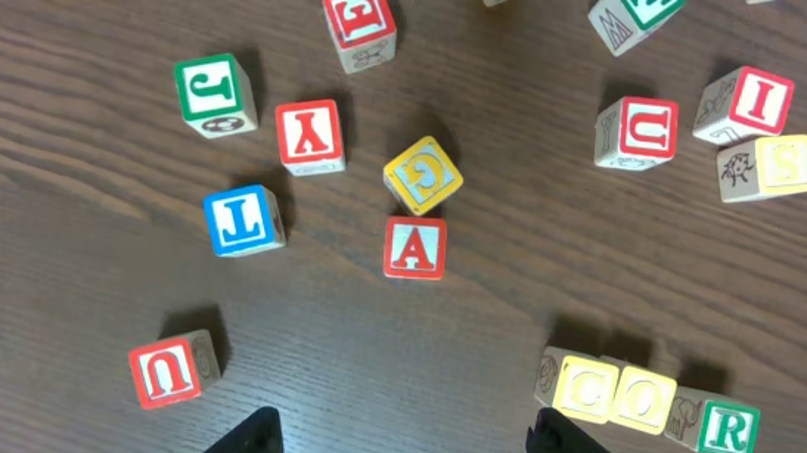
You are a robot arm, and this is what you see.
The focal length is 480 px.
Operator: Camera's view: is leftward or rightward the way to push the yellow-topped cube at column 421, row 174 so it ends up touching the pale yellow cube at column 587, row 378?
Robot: rightward
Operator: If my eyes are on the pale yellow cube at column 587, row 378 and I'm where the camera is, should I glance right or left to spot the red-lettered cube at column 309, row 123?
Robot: left
